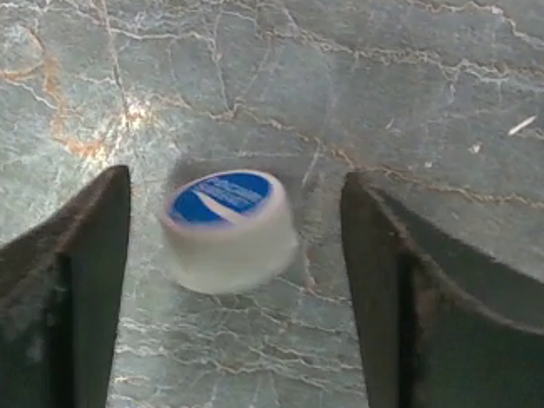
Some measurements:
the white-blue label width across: 1.2 cm
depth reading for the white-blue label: 16.6 cm
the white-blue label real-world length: 2.3 cm
